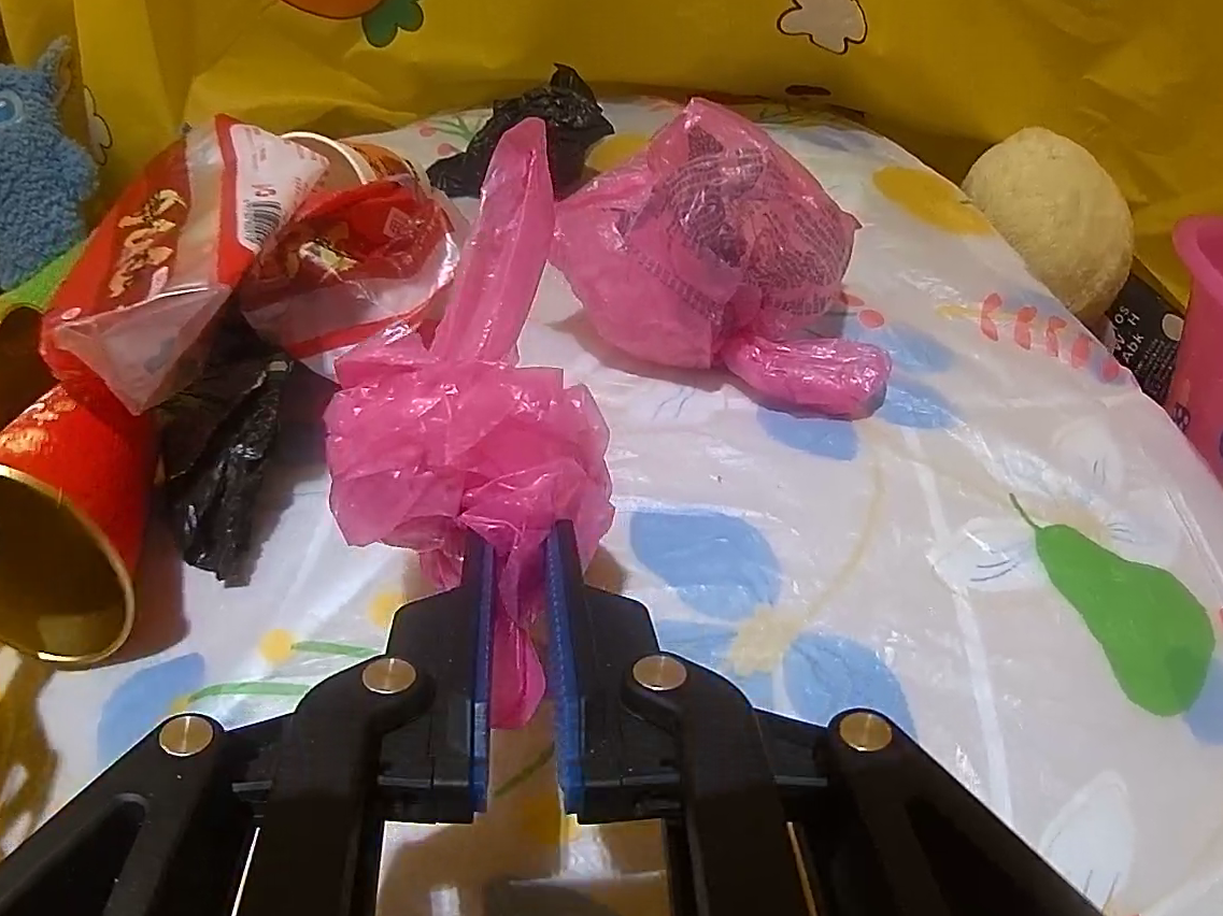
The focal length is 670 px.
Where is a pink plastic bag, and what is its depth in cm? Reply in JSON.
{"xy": [446, 442], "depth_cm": 11.8}
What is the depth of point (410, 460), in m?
0.118
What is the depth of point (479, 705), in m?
0.075
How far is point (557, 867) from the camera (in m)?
0.119
